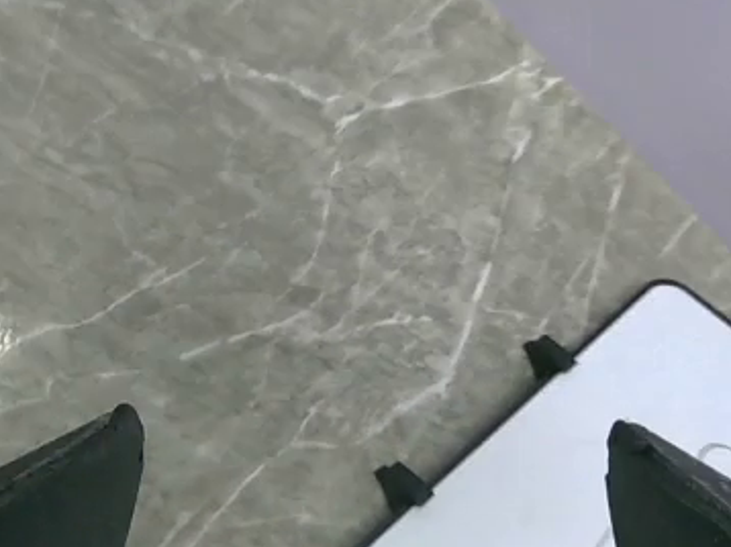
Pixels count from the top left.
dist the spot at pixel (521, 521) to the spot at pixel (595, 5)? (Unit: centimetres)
35.1 cm
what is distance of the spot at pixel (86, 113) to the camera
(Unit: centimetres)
43.8 cm
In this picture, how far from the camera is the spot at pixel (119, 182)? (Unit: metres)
0.442 m
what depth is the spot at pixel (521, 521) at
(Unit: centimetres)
47.5 cm
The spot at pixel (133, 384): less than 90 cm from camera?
yes
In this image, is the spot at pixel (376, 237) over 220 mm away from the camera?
yes
